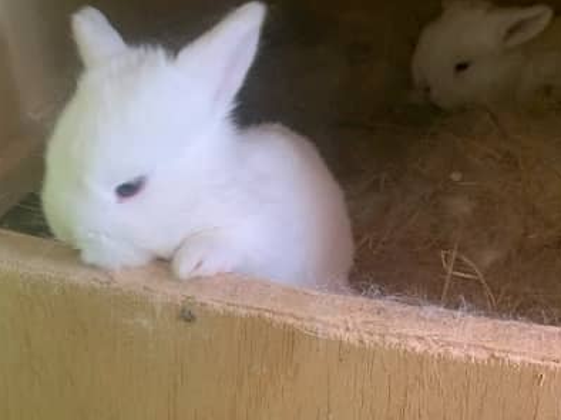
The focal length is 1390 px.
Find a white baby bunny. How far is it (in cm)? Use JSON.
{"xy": [190, 165], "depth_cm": 46.1}
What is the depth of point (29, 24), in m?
0.540
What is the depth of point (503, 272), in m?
0.543
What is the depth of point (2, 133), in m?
0.526
